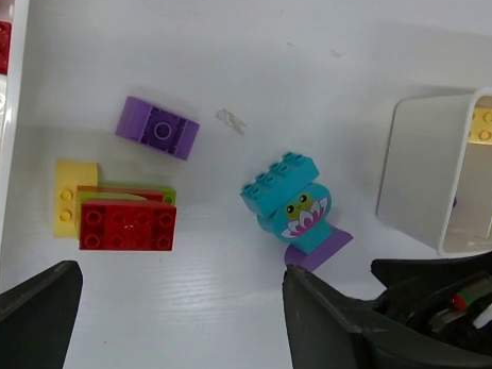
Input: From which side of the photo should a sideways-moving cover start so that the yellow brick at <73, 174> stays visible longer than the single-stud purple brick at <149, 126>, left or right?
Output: Right
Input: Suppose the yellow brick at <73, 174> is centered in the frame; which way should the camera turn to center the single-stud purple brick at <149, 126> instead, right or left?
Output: Right
